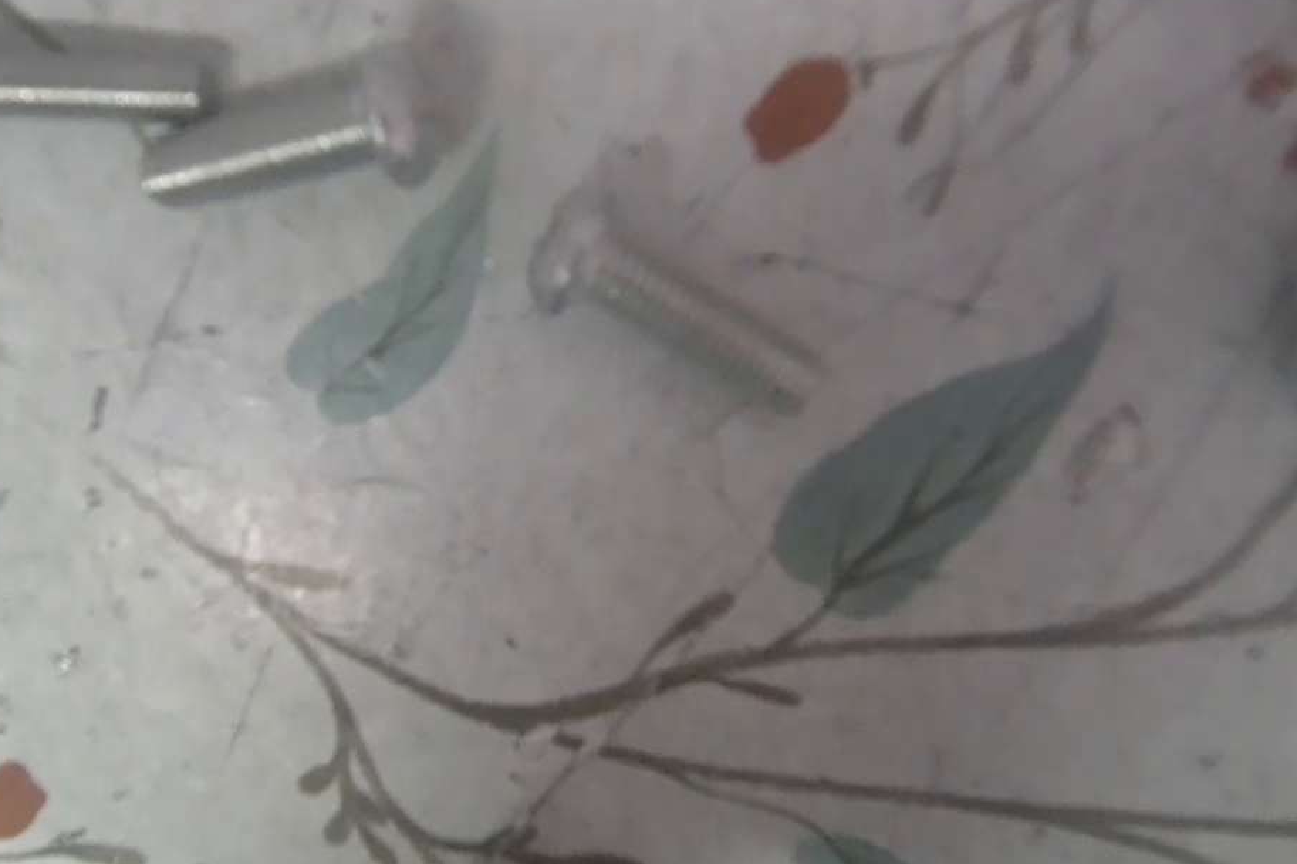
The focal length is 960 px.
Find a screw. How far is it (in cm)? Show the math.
Pixel: (587, 255)
Endpoints: (548, 226), (746, 386)
Apparent size = sqrt((746 - 548)**2 + (386 - 226)**2) = 255 px
Real size ~ 2.0 cm
Depth = focal length * real size / apparent size = 960 * 2.0 / 255 = 7.5 cm
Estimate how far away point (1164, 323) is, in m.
0.076
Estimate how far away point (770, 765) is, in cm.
9.3
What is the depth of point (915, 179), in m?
0.075
